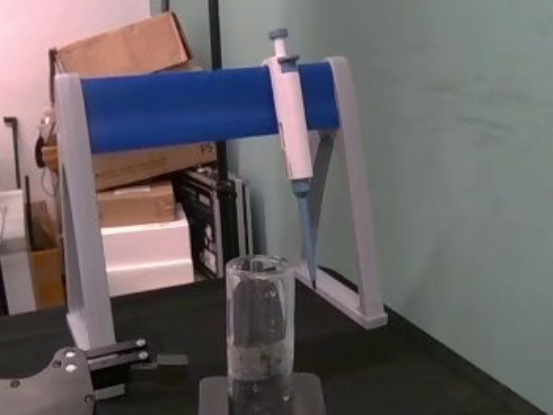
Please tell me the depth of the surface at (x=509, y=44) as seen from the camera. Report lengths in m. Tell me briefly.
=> Measured from the camera, the surface at (x=509, y=44) is 0.848 metres away.
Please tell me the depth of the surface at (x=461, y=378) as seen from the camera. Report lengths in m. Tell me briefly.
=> Measured from the camera, the surface at (x=461, y=378) is 0.566 metres away.
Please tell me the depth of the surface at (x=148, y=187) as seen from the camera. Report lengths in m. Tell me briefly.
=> Measured from the camera, the surface at (x=148, y=187) is 1.801 metres away.
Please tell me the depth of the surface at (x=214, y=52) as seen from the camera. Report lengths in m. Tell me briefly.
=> Measured from the camera, the surface at (x=214, y=52) is 1.117 metres away.
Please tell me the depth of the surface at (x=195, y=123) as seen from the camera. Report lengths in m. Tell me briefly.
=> Measured from the camera, the surface at (x=195, y=123) is 0.578 metres away.
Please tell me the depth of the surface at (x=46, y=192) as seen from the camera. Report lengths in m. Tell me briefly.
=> Measured from the camera, the surface at (x=46, y=192) is 2.451 metres away.
